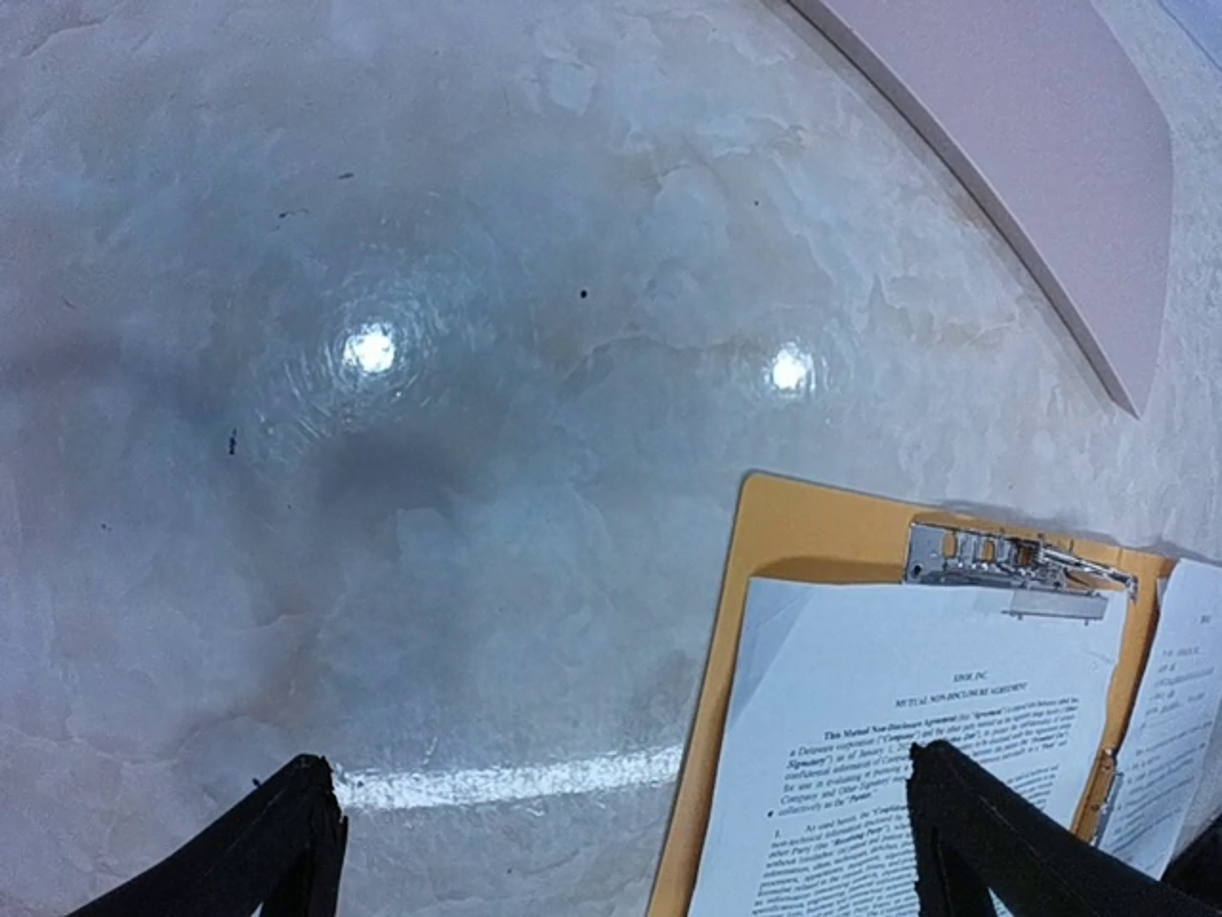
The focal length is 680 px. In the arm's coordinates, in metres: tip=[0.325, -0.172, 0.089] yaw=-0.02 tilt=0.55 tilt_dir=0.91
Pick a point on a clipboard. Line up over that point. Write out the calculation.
Clipboard: at (799, 533)
Spot straight below the gripper: (509, 649)
Offset right in the image: about 0.089 m
Offset up in the image: about 0.025 m
Image right, in the arm's axes = (cos(yaw), sin(yaw)) = (cos(-0.02), sin(-0.02)) = (1.000, -0.020)
Image up, in the arm's axes = (-sin(yaw), cos(yaw)) = (0.020, 1.000)
Move = offset right * image right + offset up * image up = 0.089 * (1.000, -0.020) + 0.025 * (0.020, 1.000) = (0.089, 0.023) m
New position = tip + move = (0.325, -0.172) + (0.089, 0.023) = (0.414, -0.149) m
Length of the move = sqrt(0.089^2 + 0.023^2) = 0.092 m
Lined up before the move (within 0.02 m)? 0.092 >= 0.02, so no
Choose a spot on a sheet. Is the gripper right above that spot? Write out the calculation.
Sheet: at (854, 673)
Spot straight below the gripper: (509, 649)
Offset right in the image: about 0.108 m
Offset up in the image: about -0.022 m
Image right, in the arm's axes = (cos(yaw), sin(yaw)) = (cos(-0.02), sin(-0.02)) = (1.000, -0.020)
Image up, in the arm's axes = (-sin(yaw), cos(yaw)) = (0.020, 1.000)
Move = offset right * image right + offset up * image up = 0.108 * (1.000, -0.020) + (-0.022) * (0.020, 1.000) = (0.108, -0.024) m
New position = tip + move = (0.325, -0.172) + (0.108, -0.024) = (0.433, -0.196) m
Length of the move = sqrt(0.108^2 + (-0.024)^2) = 0.111 m
Lined up (within 0.02 m)? 0.111 >= 0.02, so no
